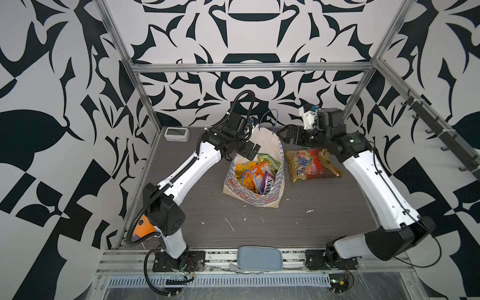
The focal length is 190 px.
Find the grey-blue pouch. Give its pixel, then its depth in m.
(250, 258), 0.733 m
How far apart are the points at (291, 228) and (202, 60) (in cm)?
90.1
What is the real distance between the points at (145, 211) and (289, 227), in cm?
61.3
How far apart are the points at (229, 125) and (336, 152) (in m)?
0.317
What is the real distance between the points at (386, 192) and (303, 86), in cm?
77.0
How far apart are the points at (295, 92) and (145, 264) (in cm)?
108.1
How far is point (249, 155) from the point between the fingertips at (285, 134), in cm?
16.2
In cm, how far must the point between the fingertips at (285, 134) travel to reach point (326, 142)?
21.3
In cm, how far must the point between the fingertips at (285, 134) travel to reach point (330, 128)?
21.9
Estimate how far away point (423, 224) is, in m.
0.400
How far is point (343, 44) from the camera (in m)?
0.884
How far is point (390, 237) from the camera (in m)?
0.409
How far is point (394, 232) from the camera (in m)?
0.397
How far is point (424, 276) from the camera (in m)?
0.721
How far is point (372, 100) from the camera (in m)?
0.967
